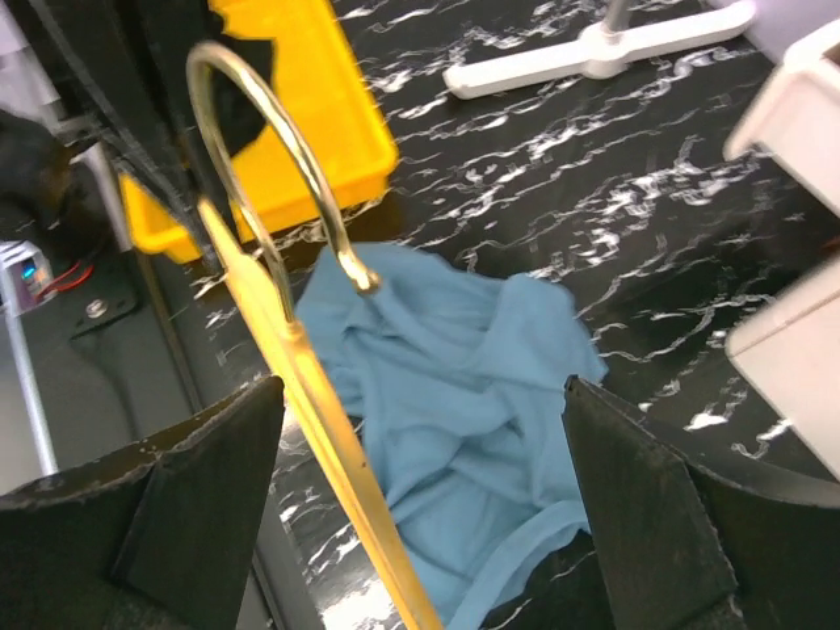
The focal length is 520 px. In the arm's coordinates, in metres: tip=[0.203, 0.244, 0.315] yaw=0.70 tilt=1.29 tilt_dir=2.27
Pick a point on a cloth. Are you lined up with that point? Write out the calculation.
Cloth: pixel (453, 361)
Spot straight below the gripper: (428, 491)
Error right in the image ≈ 0.021 m
Error up in the image ≈ 0.099 m
Image right, in the arm's axes = (cos(yaw), sin(yaw)) = (cos(0.70), sin(0.70)) = (0.765, 0.644)
Image up, in the arm's axes = (-sin(yaw), cos(yaw)) = (-0.644, 0.765)
Move = error right × image right + error up × image up = 0.021 × (0.765, 0.644) + 0.099 × (-0.644, 0.765) = (-0.048, 0.089) m
Goal = tip + move = (0.203, 0.244) + (-0.048, 0.089) = (0.155, 0.333) m
Length of the move = √((-0.048)² + 0.089²) = 0.101 m
Lined up (within 0.02 m)? 0.101 ≥ 0.02, so no
